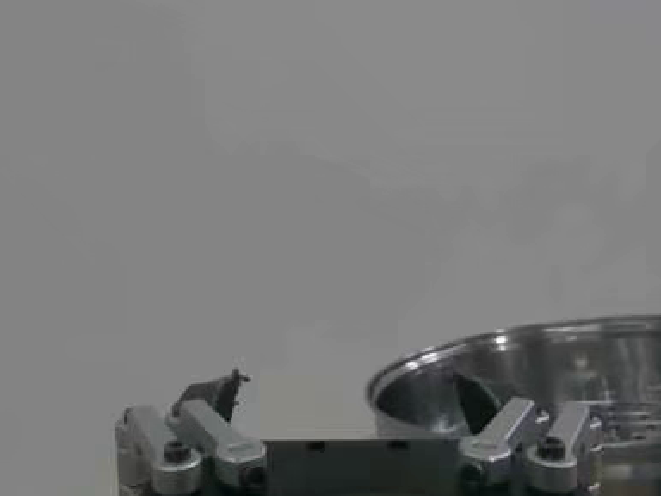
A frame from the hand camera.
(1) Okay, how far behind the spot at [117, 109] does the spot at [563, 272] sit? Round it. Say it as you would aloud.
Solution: Ten centimetres
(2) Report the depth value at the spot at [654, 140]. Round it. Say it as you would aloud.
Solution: Seventy-two centimetres
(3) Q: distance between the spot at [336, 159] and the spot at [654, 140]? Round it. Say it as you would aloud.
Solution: Forty-one centimetres
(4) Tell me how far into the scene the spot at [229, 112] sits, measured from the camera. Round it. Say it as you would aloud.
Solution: Sixty-three centimetres
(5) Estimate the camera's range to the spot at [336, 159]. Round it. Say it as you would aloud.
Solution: Sixty-five centimetres
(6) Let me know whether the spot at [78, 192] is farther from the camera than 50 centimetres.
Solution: Yep
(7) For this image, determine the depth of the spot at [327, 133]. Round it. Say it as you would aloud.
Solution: Sixty-five centimetres
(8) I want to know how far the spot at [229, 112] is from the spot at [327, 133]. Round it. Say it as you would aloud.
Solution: Eleven centimetres
